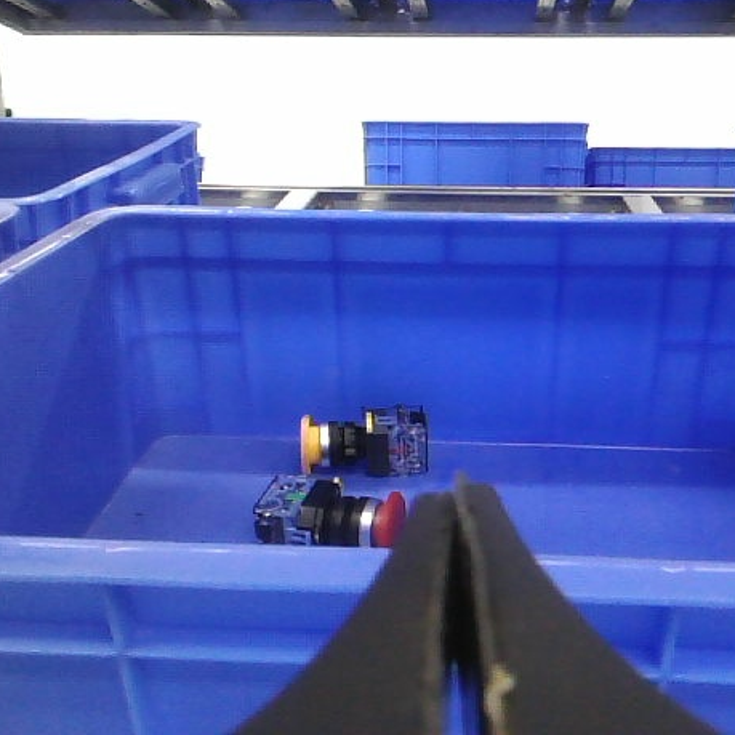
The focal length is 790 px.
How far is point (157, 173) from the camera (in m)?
0.68
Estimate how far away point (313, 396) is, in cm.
52.4
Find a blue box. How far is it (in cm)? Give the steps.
Position in the image: (407, 151)
Edges: (365, 153), (584, 155)
Size in pixels = √((584 - 365)² + (155 - 153)²) = 219 px
True size ≈ 42.2 cm
Depth = focal length · true size / size in pixels = 790 · 42.2 / 219 = 152.2 cm
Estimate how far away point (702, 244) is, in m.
0.47
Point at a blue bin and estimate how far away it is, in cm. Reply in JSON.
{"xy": [703, 407], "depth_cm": 51.4}
